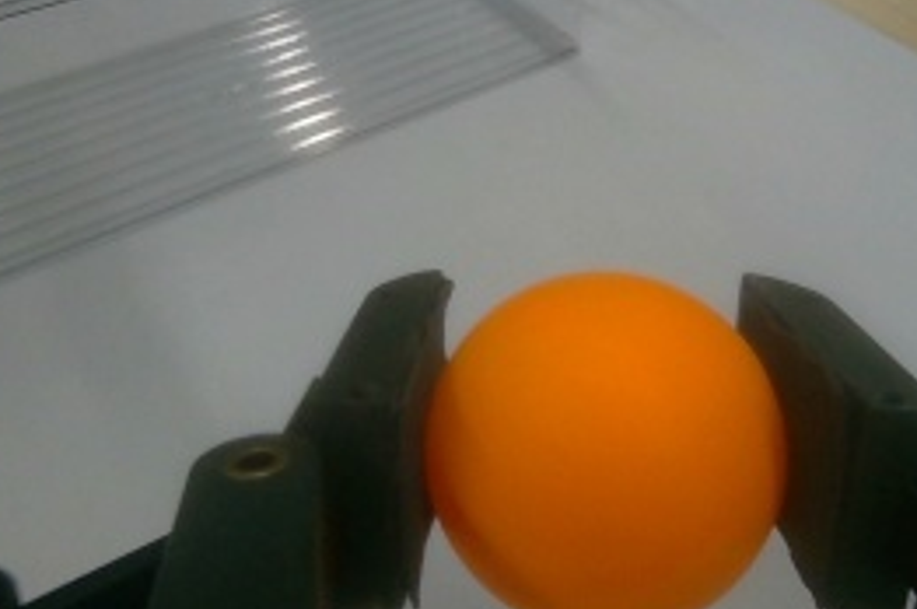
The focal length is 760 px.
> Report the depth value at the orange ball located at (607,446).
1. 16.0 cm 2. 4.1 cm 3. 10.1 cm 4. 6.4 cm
4. 6.4 cm
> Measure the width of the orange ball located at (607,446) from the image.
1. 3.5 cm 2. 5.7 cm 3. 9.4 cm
1. 3.5 cm
